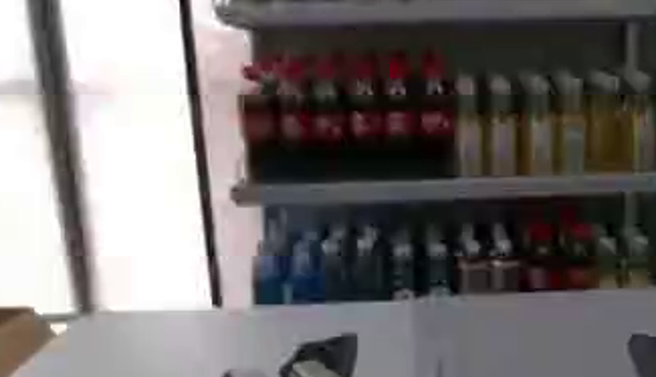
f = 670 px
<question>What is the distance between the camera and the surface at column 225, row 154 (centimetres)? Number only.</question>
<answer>193.7</answer>
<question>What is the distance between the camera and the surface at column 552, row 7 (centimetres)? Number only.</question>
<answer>124.5</answer>
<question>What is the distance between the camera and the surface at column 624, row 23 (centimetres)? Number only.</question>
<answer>157.1</answer>
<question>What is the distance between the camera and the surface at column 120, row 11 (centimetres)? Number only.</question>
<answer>202.4</answer>
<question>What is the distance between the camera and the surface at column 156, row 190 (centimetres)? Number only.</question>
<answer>213.2</answer>
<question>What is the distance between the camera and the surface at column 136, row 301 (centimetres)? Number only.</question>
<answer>222.6</answer>
